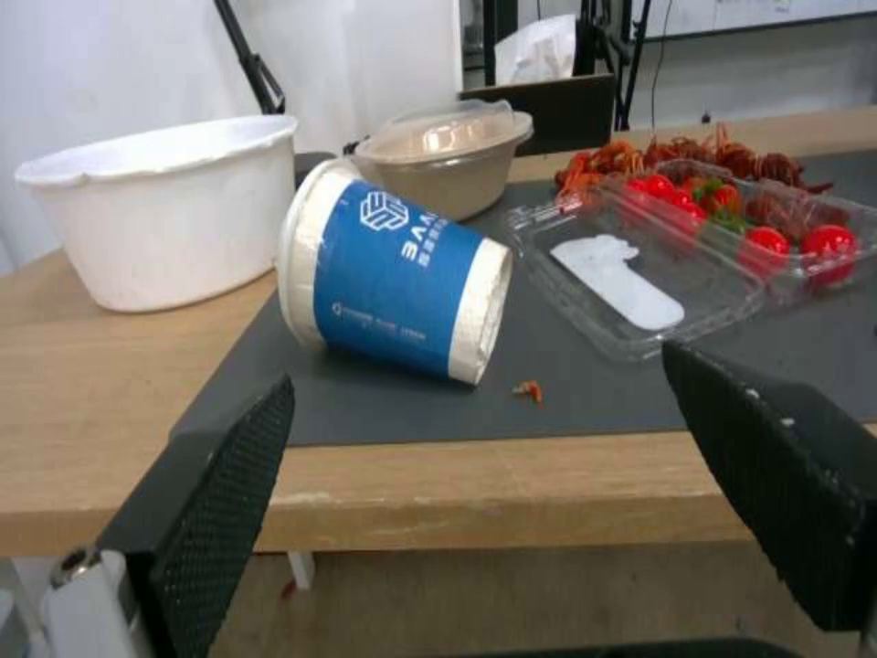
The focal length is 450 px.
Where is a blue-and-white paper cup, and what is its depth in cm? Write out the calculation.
Pixel: (385, 280)
Opposite edges: (279, 242), (505, 293)
Apparent size = sqrt((505 - 279)^2 + (293 - 242)^2) = 232 px
True size ≈ 13.1 cm
Depth = focal length * true size / apparent size = 450 * 13.1 / 232 = 25.4 cm
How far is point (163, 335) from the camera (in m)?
0.34
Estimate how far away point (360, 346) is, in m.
0.26
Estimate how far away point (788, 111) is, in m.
2.57
